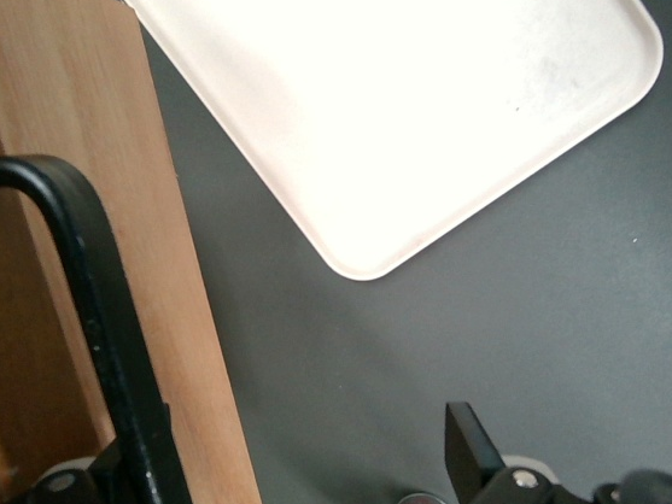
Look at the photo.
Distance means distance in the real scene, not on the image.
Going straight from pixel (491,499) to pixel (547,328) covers 30.3 cm.
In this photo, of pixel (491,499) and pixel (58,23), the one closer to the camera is pixel (491,499).
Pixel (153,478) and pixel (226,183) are 29.7 cm apart.
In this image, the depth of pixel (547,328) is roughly 36.2 cm.
